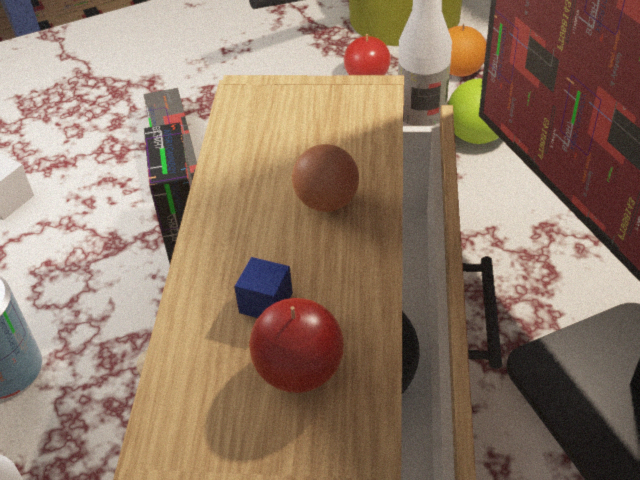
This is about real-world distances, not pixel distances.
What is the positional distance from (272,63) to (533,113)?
1.701 ft

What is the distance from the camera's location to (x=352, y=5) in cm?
121.0

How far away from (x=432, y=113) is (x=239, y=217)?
1.197ft

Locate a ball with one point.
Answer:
[325, 177]

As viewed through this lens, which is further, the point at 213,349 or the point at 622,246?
the point at 622,246

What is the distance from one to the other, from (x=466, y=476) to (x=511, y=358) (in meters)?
0.259

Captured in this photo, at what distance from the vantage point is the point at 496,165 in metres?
1.011

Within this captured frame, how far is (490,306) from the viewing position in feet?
2.433

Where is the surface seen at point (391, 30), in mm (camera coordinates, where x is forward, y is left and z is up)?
(1182, -101, 295)

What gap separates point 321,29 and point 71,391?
0.673 m

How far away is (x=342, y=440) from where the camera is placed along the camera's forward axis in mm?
563

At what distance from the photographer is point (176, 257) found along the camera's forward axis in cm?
68.9

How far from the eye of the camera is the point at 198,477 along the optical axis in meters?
0.549

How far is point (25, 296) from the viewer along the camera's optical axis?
2.951 feet

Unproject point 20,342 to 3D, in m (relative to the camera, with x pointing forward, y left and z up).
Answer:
(0.781, 0.279, -0.095)

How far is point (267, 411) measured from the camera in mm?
582

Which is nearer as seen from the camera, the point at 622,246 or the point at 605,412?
the point at 622,246

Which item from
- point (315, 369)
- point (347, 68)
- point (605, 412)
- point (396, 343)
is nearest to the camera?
point (315, 369)
